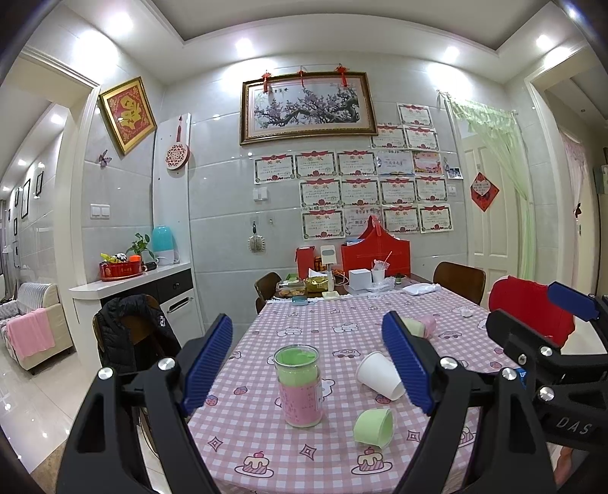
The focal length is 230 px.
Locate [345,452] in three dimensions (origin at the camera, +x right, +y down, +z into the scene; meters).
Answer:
(0.057, 0.284, 0.242)

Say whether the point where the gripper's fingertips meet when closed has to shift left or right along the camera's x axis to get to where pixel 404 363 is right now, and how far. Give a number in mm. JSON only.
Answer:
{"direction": "right", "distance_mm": 42}

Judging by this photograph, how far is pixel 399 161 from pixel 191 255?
5.416 feet

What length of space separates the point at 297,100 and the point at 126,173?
1.334m

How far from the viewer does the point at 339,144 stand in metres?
1.478

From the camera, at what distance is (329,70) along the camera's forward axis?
141.6 centimetres

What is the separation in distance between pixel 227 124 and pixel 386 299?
158.7 cm

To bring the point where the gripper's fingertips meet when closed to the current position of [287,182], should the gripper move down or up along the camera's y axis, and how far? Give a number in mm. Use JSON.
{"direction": "up", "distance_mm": 513}

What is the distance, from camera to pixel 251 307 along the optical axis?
160.7 centimetres

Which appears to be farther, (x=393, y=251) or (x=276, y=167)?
(x=276, y=167)

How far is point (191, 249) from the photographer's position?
1.587 m

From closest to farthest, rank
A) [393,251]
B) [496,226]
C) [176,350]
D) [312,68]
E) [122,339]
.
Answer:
[122,339], [176,350], [393,251], [312,68], [496,226]

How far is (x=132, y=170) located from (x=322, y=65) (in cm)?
165.9

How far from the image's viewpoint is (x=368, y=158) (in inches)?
58.21

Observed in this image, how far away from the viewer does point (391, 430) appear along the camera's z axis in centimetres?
26.4

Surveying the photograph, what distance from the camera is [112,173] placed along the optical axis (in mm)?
1072

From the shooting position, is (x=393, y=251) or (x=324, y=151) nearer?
(x=393, y=251)

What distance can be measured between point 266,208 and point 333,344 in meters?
1.140

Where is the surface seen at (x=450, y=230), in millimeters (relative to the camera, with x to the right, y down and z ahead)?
(1070, -177, 1496)

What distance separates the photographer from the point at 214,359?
0.092 m

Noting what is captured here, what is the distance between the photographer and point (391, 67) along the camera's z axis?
1387 mm

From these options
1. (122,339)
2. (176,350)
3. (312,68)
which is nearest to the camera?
(122,339)

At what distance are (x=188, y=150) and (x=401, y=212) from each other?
1608 mm

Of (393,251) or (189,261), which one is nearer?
(393,251)

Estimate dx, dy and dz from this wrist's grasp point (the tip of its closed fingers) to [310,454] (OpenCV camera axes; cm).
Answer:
(0.6, 25.3, 11.4)

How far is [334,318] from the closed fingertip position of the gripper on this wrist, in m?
0.698

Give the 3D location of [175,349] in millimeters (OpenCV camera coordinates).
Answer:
(-658, 484, 982)
